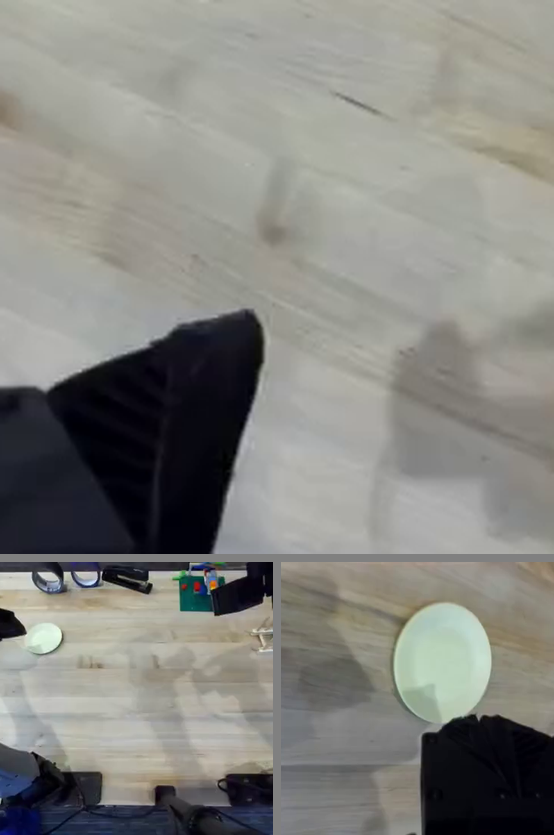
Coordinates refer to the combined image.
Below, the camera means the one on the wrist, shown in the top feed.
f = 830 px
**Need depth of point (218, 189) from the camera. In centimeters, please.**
It's 47.0 cm away.

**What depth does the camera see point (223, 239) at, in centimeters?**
46.7 cm, roughly.

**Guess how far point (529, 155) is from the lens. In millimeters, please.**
Depth: 427 mm.

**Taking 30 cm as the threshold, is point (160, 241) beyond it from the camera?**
Yes

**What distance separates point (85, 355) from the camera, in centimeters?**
Estimated at 48.3 cm.

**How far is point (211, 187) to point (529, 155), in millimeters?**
Best guess: 174 mm.

